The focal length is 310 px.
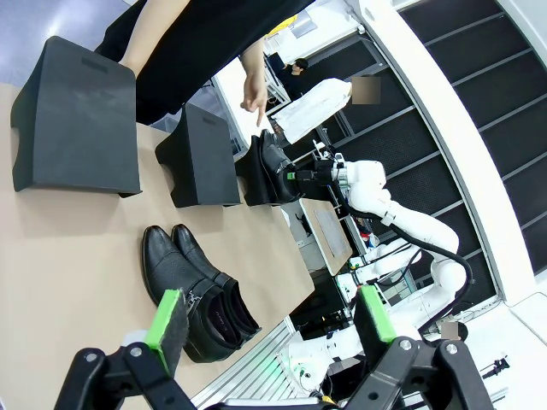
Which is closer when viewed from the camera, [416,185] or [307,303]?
[307,303]

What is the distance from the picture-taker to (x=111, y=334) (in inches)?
15.36

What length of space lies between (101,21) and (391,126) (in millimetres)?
4293

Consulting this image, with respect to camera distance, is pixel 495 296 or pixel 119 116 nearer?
pixel 119 116

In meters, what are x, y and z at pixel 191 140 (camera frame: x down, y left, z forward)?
(-0.157, 0.184, 0.674)

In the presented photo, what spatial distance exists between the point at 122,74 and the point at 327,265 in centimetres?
188.7

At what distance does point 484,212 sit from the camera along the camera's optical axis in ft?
12.462

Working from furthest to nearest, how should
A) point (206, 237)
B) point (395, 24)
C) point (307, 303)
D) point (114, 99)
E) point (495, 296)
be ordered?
1. point (395, 24)
2. point (495, 296)
3. point (307, 303)
4. point (206, 237)
5. point (114, 99)

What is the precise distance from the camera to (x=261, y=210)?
3.693ft

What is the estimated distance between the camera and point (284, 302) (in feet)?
3.145

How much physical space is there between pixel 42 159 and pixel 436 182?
4.959 metres

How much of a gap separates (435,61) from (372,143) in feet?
5.728

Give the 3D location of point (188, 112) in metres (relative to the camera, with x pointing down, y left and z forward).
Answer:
(-0.228, 0.198, 0.683)

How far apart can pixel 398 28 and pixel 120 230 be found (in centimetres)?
531.6

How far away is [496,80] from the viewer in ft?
11.798

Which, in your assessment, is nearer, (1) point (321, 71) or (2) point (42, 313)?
(2) point (42, 313)

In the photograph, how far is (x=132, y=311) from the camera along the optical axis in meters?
0.448

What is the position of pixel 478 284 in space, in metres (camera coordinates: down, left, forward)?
(1.191, -3.247, 4.059)

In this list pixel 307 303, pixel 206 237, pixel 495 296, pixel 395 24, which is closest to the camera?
pixel 206 237

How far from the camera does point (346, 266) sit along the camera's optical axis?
2679 mm

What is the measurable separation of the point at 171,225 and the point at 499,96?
502.5cm

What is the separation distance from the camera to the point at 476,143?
383.2 cm

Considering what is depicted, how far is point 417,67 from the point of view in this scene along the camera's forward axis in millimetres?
4145
